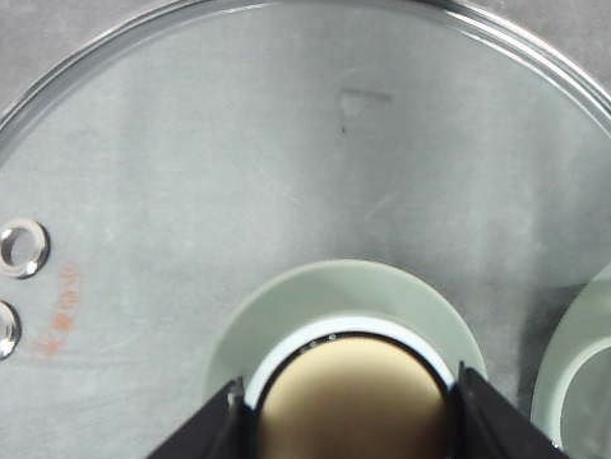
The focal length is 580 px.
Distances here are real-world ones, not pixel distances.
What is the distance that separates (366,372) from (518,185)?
0.298 m

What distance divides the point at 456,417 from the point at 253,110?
30.3 centimetres

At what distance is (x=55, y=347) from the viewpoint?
0.358 metres

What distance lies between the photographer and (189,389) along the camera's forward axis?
352 millimetres

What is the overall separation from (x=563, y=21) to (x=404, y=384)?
1.154ft

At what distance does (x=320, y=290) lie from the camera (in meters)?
0.138

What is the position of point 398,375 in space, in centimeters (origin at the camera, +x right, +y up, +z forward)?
(1.5, -2.4, 9.3)

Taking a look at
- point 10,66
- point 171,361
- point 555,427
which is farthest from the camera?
point 10,66

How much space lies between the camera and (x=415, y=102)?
0.367 m

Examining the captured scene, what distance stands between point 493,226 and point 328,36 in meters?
0.159

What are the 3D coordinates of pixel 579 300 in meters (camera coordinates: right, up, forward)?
(0.160, -0.041, 0.325)

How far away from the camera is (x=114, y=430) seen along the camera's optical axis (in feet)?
1.151

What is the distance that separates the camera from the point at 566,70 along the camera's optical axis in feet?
0.486

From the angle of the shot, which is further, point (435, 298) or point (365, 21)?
point (365, 21)

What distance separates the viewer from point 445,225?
35.8cm

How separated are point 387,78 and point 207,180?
0.427 ft

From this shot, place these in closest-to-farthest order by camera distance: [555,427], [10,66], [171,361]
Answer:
[555,427] → [171,361] → [10,66]

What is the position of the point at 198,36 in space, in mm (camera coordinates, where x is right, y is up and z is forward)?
(-66, 120, 376)

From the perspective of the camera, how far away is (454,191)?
1.180 feet

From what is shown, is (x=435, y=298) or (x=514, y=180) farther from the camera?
(x=514, y=180)

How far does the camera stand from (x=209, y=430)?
85 mm

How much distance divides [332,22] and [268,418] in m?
0.326
